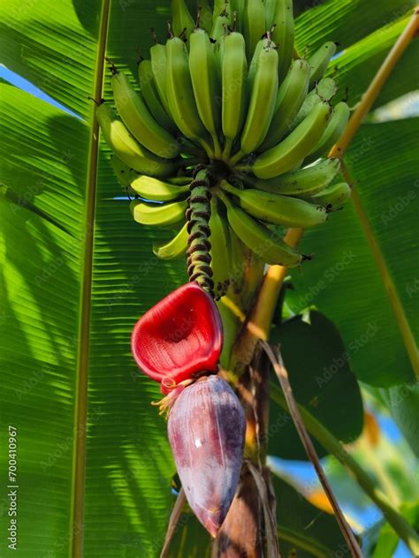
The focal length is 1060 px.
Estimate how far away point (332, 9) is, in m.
1.50
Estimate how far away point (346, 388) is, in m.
1.66
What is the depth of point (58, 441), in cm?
135.5
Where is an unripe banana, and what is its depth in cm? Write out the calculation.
Pixel: (206, 84)
Endpoints: (197, 28), (217, 158)
Apparent size = √((217 - 197)² + (158 - 28)²) = 132 px
Real size ≈ 14.5 cm
Depth = focal length · real size / apparent size = 1060 · 14.5 / 132 = 116.4 cm
